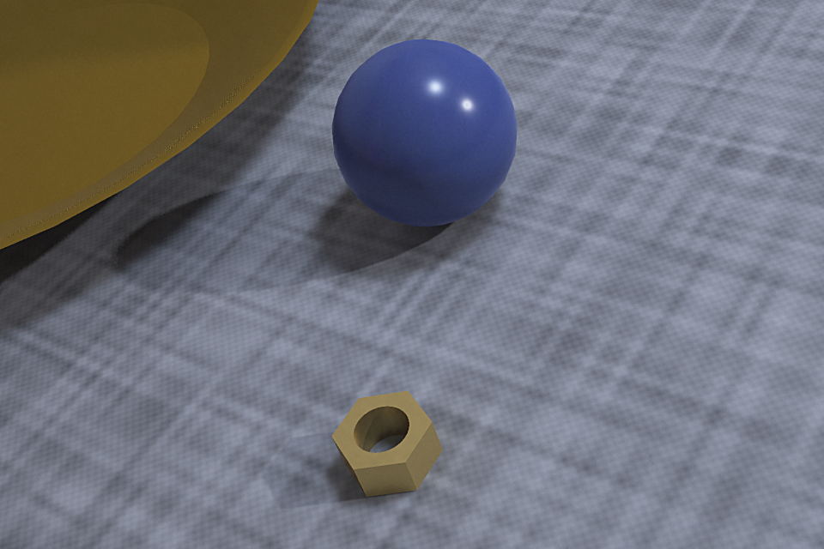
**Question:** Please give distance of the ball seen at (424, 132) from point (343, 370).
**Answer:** 5.0 cm

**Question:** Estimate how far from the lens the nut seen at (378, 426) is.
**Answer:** 19.8 cm

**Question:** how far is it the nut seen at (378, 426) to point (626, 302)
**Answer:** 5.4 cm

